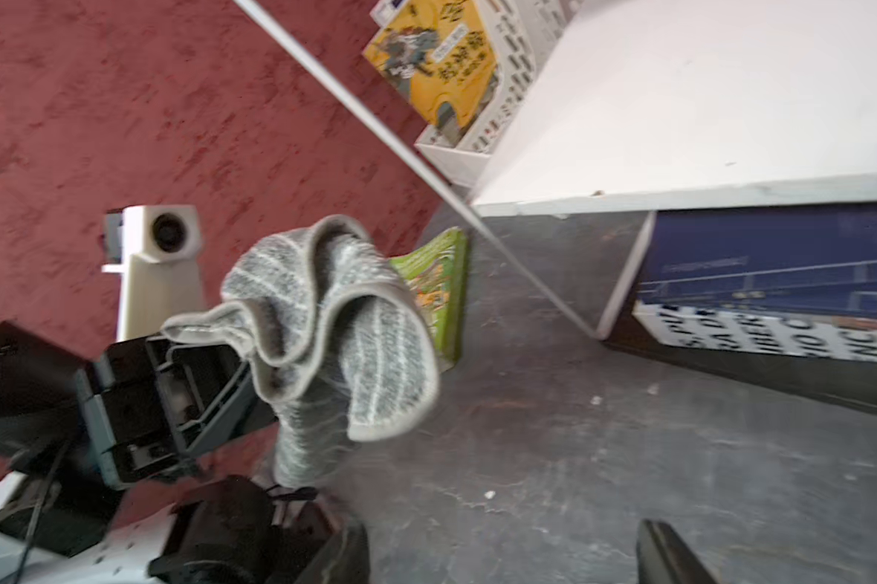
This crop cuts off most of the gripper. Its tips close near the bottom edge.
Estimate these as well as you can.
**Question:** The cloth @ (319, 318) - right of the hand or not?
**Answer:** no

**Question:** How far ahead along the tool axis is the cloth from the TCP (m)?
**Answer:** 0.132 m

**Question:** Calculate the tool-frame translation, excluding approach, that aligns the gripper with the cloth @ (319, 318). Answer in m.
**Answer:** 0.082 m to the left, 0.032 m down

